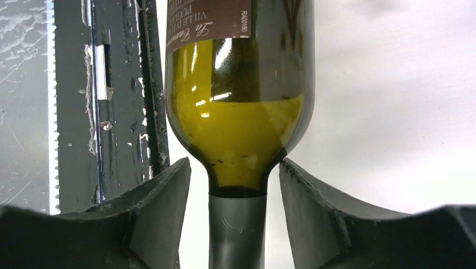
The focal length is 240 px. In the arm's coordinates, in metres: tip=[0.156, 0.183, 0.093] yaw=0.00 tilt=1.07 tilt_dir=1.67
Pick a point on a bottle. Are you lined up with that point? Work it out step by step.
Bottle: pixel (240, 75)
Where the gripper would land if lowered vertically: (234, 162)
Offset right in the picture ≈ 0.014 m
Offset up in the picture ≈ 0.030 m
Picture right, in the arm's axes = (cos(yaw), sin(yaw)) = (cos(0.00), sin(0.00)) = (1.000, 0.000)
Picture up, in the arm's axes = (-sin(yaw), cos(yaw)) = (0.000, 1.000)
Move = offset right × picture right + offset up × picture up = 0.014 × (1.000, 0.000) + 0.030 × (0.000, 1.000) = (0.014, 0.030) m
Target = tip + move = (0.156, 0.183) + (0.014, 0.030) = (0.170, 0.213) m
Length of the move = √(0.014² + 0.030²) = 0.033 m
Lined up (within 0.02 m)? 0.033 ≥ 0.02, so no
